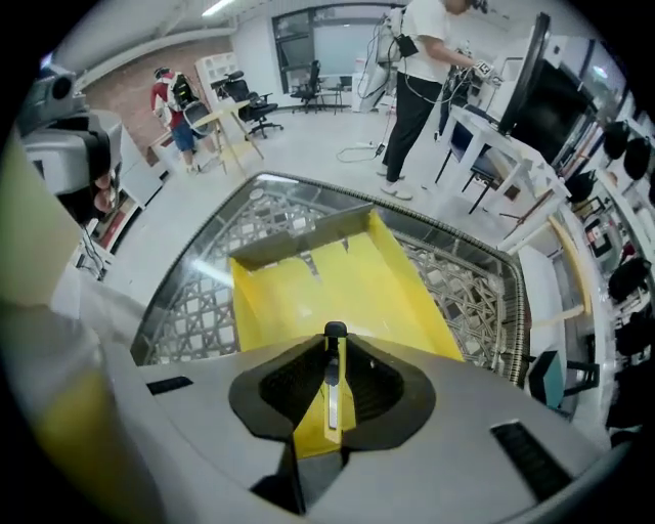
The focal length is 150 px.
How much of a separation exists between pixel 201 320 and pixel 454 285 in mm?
403

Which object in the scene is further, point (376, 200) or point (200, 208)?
point (200, 208)

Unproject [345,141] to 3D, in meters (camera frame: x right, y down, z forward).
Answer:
(0.151, -1.577, 1.738)

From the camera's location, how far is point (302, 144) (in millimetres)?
1756

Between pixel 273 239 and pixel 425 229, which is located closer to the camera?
pixel 273 239

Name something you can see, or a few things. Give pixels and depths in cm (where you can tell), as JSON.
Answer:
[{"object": "yellow box", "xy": [338, 277], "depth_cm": 20.7}, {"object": "rattan table", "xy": [481, 308]}, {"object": "utility knife", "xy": [330, 394]}]

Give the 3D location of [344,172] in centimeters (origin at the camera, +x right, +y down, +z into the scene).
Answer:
(10.3, -87.5, 139.7)

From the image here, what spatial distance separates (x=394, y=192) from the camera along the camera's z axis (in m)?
1.179

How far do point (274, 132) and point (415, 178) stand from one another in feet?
7.867

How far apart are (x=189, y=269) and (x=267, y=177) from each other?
257 mm

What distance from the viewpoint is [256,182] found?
0.315 m

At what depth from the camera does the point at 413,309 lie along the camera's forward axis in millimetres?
183

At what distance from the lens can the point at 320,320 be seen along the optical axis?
186 mm

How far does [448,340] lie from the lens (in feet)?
0.448

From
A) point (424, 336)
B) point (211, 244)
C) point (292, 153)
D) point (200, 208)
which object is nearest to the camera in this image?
point (424, 336)

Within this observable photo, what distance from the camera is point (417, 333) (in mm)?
173

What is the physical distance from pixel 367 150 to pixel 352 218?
1919 mm

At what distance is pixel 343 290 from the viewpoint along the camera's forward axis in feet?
0.656
